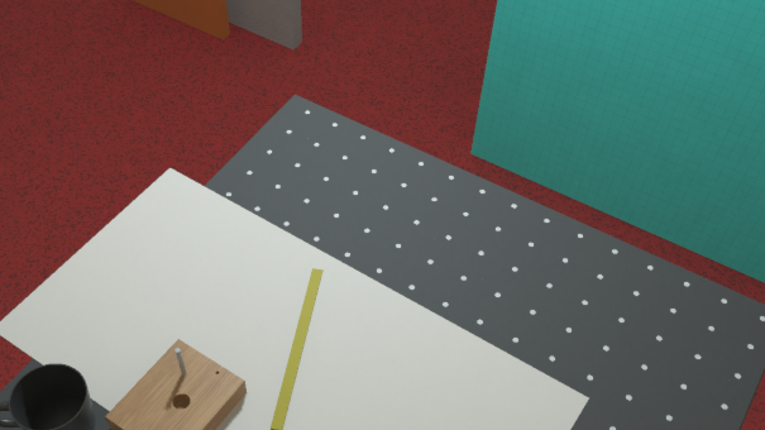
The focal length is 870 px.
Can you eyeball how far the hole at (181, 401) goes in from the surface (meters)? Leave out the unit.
0.013
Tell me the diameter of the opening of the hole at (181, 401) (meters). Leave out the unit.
0.020
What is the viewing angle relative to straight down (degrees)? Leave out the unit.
41
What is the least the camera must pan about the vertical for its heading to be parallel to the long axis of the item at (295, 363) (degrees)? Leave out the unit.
6
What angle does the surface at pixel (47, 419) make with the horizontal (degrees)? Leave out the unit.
0
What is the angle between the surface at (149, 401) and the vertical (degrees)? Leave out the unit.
90
